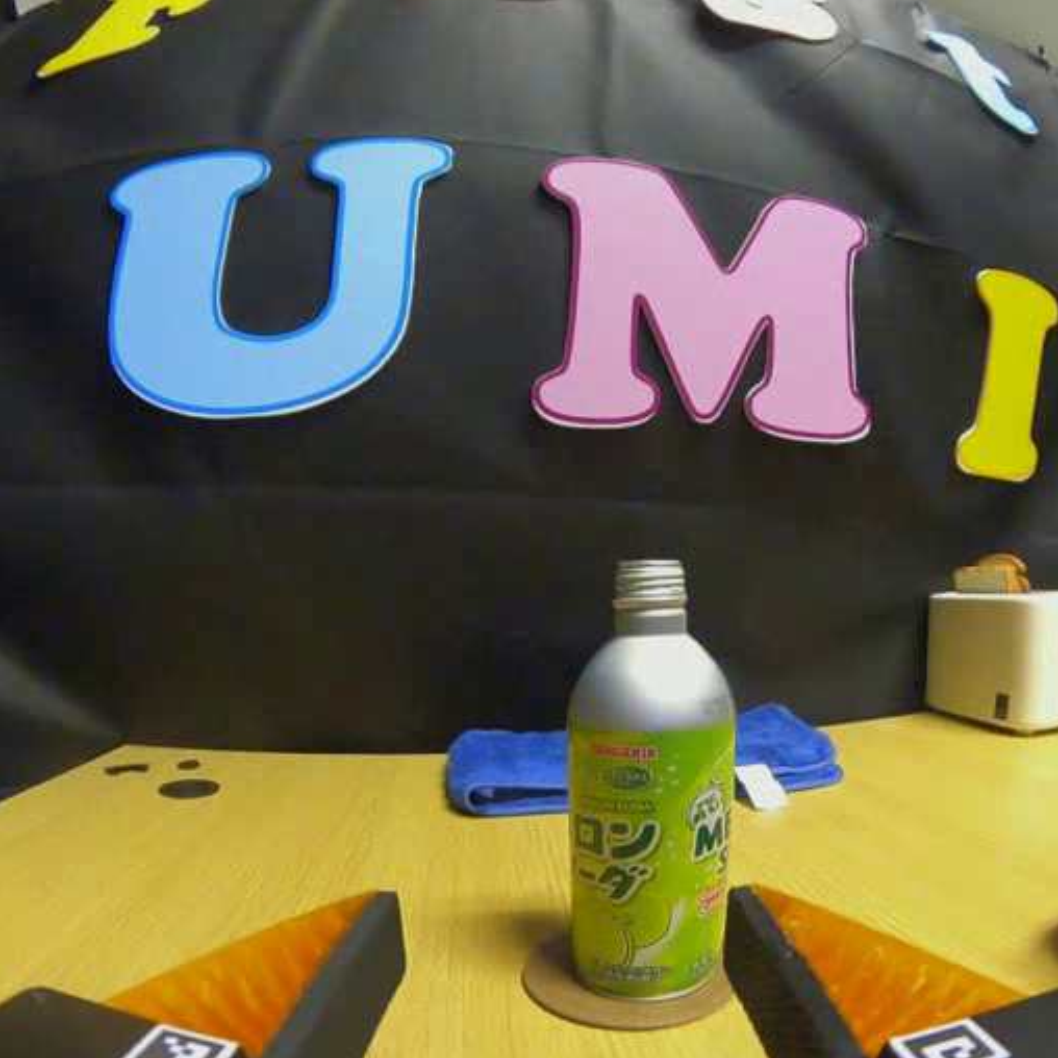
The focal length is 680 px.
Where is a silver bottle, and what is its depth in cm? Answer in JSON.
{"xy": [650, 811], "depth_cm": 22.2}
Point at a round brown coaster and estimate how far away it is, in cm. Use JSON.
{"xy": [636, 1013], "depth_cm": 22.0}
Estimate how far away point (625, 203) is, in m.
0.616
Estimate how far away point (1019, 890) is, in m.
0.289
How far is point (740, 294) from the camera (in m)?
0.646
